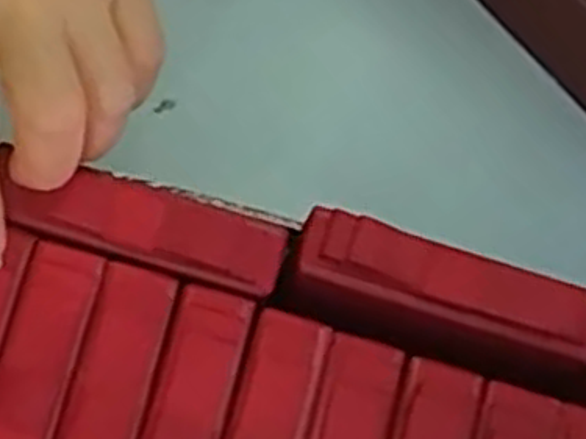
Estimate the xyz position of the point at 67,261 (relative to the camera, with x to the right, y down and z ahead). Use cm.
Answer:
(-6.5, 1.2, 29.1)

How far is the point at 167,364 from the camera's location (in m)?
0.29

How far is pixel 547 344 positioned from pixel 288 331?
0.07 m

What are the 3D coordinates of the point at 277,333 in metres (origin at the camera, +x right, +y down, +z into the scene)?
(-0.005, 0.033, 0.295)

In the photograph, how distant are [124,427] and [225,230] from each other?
2.52 inches

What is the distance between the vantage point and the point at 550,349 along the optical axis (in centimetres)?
30.3

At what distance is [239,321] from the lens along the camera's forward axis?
295 mm

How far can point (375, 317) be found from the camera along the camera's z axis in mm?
300

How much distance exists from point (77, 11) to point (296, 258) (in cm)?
9.4

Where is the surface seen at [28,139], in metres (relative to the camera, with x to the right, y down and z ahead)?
(-0.068, -0.020, 0.258)

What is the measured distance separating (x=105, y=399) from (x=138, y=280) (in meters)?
0.04

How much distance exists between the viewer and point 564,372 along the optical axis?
30.3cm

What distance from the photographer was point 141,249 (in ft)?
0.97

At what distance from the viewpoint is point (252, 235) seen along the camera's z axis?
303 mm

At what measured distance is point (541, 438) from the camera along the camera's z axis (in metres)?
0.29

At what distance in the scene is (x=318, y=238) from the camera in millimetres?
303

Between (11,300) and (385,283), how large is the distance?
0.11 meters

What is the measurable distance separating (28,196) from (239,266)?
0.07 m
